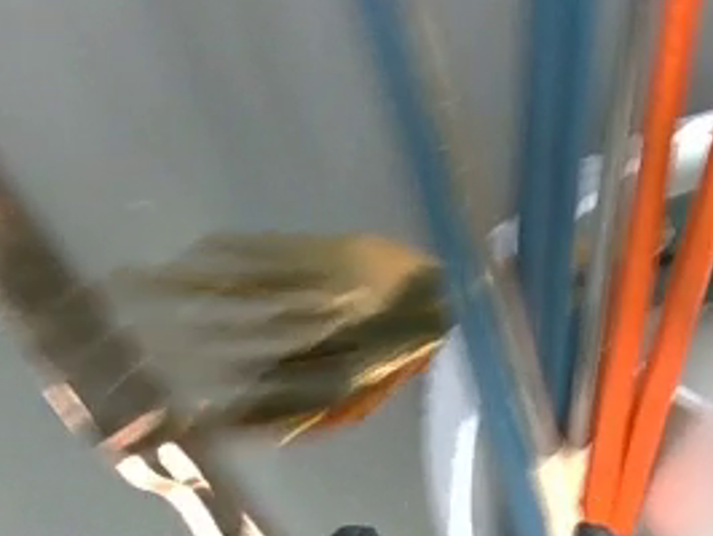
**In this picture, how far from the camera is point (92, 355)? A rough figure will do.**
28 centimeters

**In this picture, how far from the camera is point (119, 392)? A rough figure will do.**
28 centimeters

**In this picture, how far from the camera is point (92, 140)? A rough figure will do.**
28 centimeters

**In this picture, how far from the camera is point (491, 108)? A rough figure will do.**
28 centimeters

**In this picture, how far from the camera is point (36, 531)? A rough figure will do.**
28 centimeters

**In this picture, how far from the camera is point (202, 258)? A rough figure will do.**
28 centimeters

